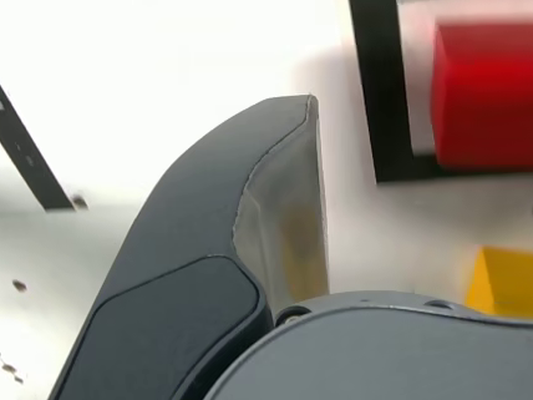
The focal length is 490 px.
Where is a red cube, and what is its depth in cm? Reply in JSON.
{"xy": [504, 79], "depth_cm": 15.1}
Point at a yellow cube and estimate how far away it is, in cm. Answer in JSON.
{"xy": [518, 284], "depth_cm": 23.0}
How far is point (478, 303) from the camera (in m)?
0.241
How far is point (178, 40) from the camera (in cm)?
20.4
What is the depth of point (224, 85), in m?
0.213
